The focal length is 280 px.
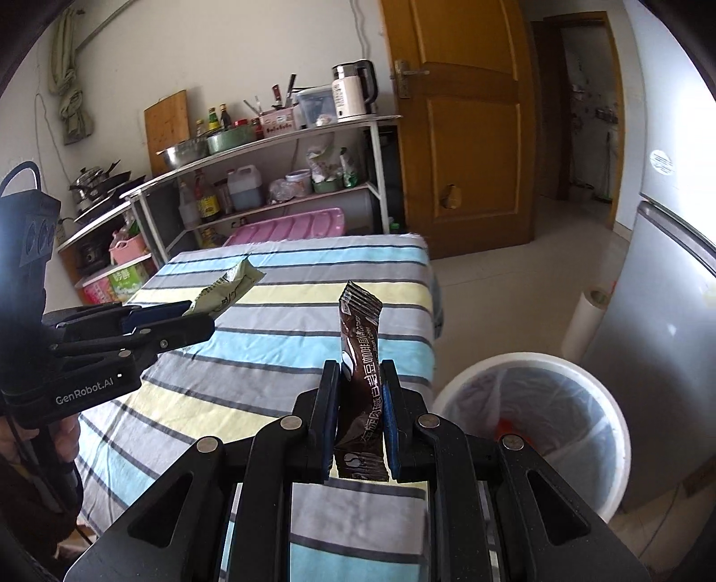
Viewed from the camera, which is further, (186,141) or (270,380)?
(186,141)

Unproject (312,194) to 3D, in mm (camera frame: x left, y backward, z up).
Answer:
(214, -1257, 519)

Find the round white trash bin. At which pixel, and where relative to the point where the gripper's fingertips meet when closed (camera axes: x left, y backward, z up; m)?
[533,430], offset (-0.256, -0.178, -0.151)

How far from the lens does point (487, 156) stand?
42.12 inches

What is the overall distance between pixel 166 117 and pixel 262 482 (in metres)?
1.659

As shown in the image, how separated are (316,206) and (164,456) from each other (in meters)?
1.325

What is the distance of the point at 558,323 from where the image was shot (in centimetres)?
88.8

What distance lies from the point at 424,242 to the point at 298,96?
0.974 meters

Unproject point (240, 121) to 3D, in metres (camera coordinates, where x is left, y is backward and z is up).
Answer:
(0.569, -1.062, 0.889)

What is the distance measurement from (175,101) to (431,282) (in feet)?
5.013

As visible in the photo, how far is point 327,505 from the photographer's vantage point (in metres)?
0.153

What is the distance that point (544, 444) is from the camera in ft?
0.951

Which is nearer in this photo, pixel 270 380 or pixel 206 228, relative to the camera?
pixel 270 380

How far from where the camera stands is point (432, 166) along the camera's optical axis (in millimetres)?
1086

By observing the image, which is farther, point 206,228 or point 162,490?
point 206,228

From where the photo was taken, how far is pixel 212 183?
3.929 feet

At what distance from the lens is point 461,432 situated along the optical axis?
70 mm

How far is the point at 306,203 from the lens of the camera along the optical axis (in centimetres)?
130.8
